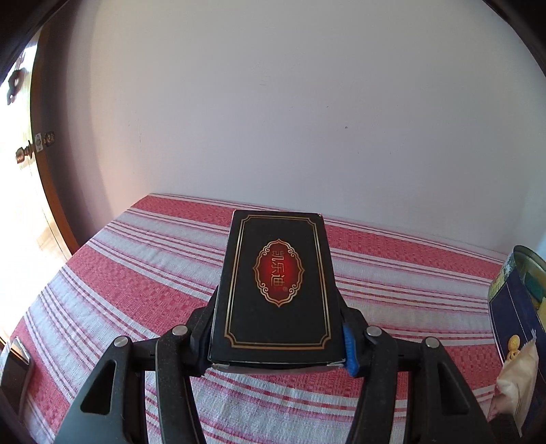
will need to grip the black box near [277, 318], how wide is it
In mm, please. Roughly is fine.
55
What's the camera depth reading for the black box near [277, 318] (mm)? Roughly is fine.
83
